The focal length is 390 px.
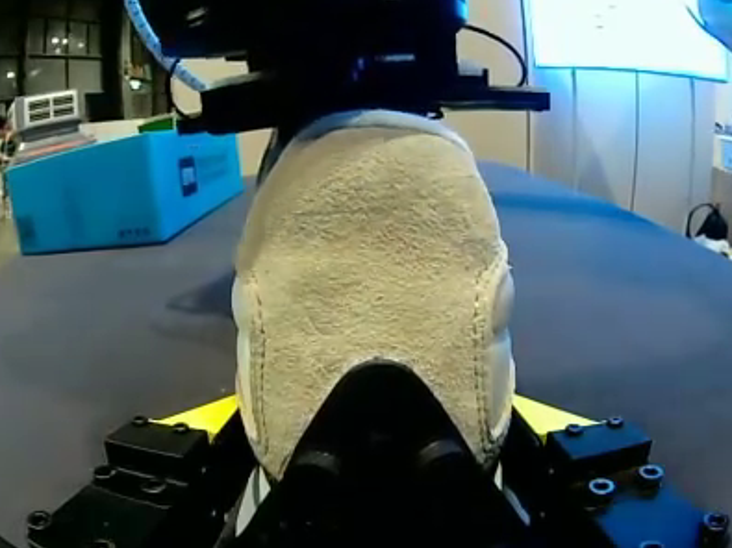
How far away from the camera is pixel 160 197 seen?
436mm

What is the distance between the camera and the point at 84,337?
9.14 inches

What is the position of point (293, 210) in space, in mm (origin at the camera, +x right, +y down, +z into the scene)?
(-18, -15, 94)

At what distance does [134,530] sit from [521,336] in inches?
8.45

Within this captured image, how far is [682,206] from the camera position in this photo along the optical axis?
2.090 meters

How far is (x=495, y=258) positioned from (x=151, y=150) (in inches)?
17.84

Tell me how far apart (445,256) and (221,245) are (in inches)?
15.19

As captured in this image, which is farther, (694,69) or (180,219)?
(694,69)

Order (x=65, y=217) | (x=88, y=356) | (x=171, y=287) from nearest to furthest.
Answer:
(x=88, y=356), (x=171, y=287), (x=65, y=217)

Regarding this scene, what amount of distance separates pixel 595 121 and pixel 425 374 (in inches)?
100.34

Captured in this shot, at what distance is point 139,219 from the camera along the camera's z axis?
1.424 feet

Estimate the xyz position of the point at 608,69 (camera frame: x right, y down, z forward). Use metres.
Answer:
(1.189, -0.990, 1.456)

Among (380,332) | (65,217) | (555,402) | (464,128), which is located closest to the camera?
(380,332)

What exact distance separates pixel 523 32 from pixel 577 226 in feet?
6.500

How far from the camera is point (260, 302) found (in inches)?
3.60

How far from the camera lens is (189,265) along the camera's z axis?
14.54 inches

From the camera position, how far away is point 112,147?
1.296 ft

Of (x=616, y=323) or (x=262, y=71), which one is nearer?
(x=262, y=71)

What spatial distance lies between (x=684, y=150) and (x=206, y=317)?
2.960m

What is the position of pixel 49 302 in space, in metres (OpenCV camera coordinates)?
(-0.309, 0.034, 0.289)

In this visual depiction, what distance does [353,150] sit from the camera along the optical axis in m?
0.094

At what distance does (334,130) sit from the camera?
0.098 metres

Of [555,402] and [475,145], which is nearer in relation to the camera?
[555,402]
